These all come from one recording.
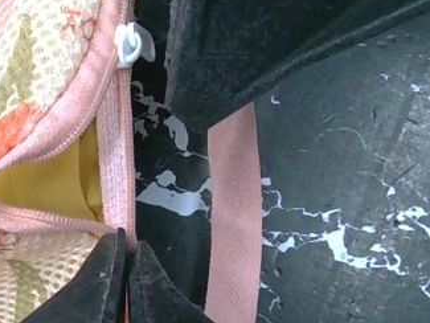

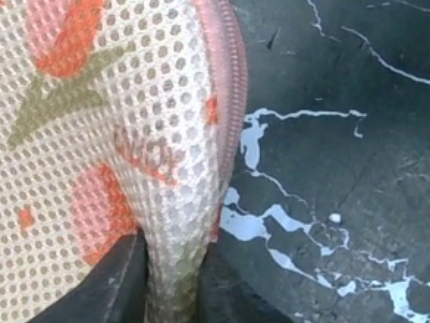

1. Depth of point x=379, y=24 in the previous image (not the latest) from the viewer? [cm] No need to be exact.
~11 cm
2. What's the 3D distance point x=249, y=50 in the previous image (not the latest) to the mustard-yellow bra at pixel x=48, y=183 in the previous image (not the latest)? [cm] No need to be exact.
~6 cm
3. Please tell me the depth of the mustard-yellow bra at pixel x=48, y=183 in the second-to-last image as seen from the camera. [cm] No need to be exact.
~14 cm
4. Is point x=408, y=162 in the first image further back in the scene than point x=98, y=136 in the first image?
yes
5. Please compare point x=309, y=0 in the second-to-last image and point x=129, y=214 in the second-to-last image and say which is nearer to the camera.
point x=309, y=0 in the second-to-last image
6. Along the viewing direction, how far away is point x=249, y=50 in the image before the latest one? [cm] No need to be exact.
~12 cm
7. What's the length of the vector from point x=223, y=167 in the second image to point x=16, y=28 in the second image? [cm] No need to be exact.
~6 cm
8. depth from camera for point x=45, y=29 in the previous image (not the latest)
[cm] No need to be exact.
~13 cm
